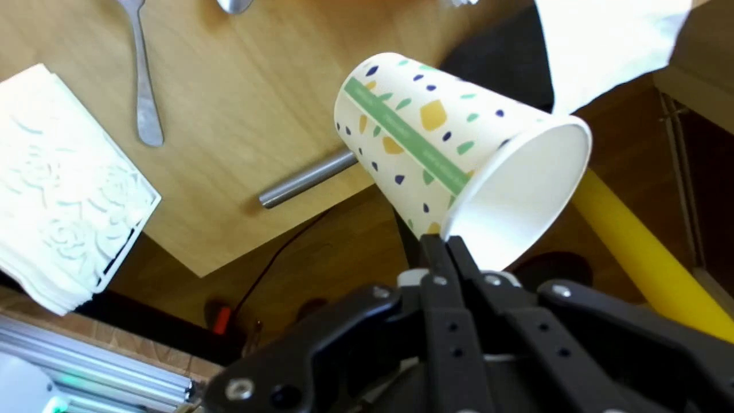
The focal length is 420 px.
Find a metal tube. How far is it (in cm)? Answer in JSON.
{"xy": [324, 170], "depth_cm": 44.0}
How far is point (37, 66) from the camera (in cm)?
38.2
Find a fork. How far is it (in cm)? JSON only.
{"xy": [149, 122], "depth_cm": 42.1}
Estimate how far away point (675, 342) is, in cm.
9.7
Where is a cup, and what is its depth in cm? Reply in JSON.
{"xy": [475, 161], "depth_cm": 15.0}
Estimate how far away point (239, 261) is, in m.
1.496
